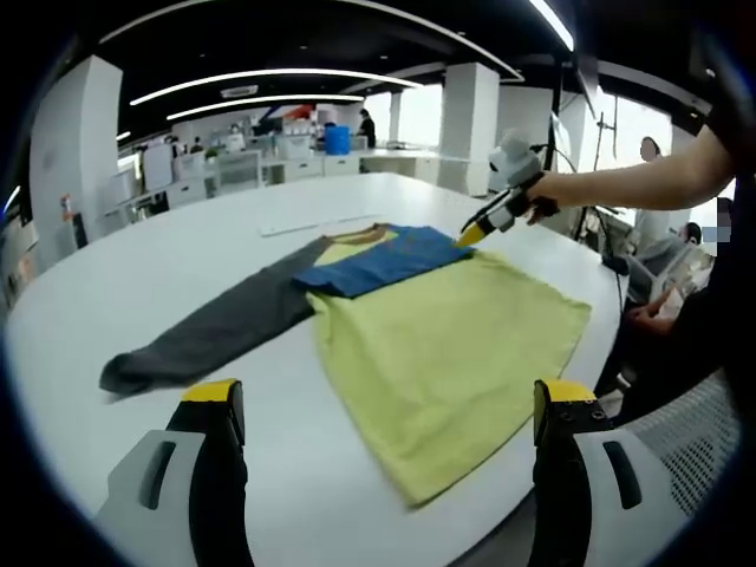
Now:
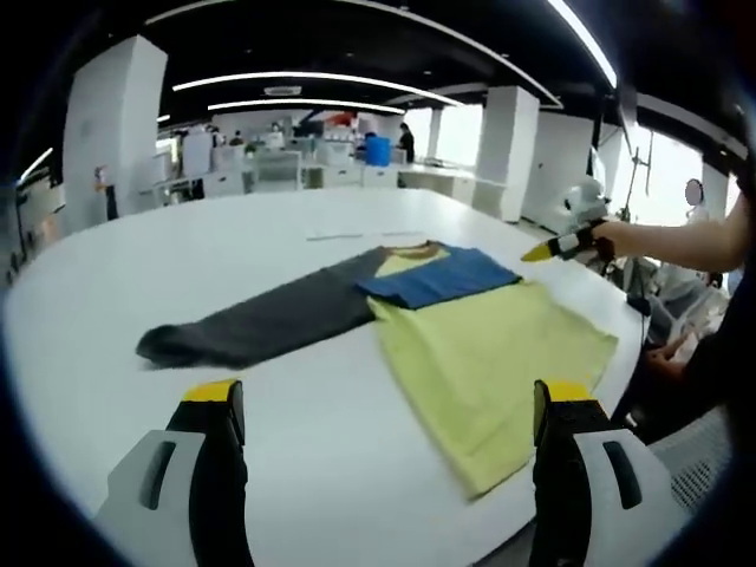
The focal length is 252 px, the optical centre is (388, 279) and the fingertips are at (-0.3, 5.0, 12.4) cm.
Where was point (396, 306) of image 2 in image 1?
[333, 297]
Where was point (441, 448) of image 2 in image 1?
[375, 452]
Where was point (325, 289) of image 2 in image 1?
[262, 290]
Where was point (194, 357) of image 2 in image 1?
[148, 381]
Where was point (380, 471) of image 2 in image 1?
[318, 480]
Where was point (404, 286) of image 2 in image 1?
[343, 274]
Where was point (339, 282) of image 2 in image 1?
[277, 280]
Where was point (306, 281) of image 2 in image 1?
[245, 284]
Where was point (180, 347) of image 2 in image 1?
[134, 375]
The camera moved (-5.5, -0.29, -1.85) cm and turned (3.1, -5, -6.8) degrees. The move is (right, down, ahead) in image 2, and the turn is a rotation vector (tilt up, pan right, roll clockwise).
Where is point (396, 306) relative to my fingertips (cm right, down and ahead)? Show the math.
Same point in image 1: (333, 297)
Lens distortion: small
With the camera's turn undone = (333, 297) rotated by (-3.1, 5, 6.8) degrees = (353, 305)
Disparity in x = 353 − 396 = -43 px
Pixels from centre = 353 − 388 = -35 px
Depth = (focal length × move right − pixels from centre × move ahead) ÷ disparity = (252 × (-5.5) − (-35) × (-1.85)) ÷ (-43) = (-1386 − 64.75) ÷ (-43) = -1450.75 ÷ (-43) = 33.7 cm
Right of the camera = (x − centre x) × depth ÷ focal length = (396 − 388) × 33.7 ÷ 252 = 1.1 cm
Down from the camera = (y − centre y) × depth ÷ focal length = (306 − 279) × 33.7 ÷ 252 = 3.6 cm
From the fingertips = (right, down, depth) − fingertips = (1.1, 3.6, 33.7) − (-0.3, 5.0, 12.4) = (1.4, -1.4, 21.3) cm
Between the fingers? no
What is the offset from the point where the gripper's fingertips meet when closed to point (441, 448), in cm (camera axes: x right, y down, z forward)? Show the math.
Same point in image 1: (375, 452)
Lens distortion: too large to triangulate
Depth ≈ 16.9 cm
Right of the camera ≈ 4.3 cm
Down from the camera ≈ 13.9 cm
From the fingertips = (right, down, depth) − fingertips = (4.3, 13.9, 16.9) − (-0.3, 5.0, 12.4) = (4.6, 8.9, 4.5) cm
Between the fingers? no
